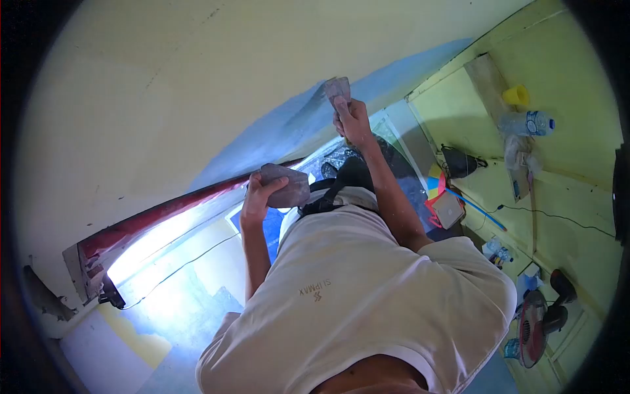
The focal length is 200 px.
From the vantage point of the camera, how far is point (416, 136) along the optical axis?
184.9 cm

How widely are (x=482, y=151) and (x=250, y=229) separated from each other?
132.4cm

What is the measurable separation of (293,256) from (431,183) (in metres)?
2.004

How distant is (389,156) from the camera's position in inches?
78.49

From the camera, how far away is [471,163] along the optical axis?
1.122 m

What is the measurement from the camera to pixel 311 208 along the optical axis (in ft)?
1.478

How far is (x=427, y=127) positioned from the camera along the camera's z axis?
1.719 metres

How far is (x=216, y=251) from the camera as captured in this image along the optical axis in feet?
8.004

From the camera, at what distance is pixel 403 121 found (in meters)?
1.855

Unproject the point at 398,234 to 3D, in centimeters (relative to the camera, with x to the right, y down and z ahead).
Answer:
(16.7, 8.4, 41.2)

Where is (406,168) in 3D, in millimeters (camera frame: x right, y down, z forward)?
(885, -280, 1966)

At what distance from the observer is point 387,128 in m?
1.894

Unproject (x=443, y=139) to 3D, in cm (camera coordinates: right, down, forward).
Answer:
(103.4, -47.5, 144.3)

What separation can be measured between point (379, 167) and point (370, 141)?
0.056 m

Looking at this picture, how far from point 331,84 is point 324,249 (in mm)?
286

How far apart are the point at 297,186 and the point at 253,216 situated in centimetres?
10.9

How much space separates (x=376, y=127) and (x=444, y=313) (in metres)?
1.963

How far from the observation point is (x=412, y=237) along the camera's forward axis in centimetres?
39.4
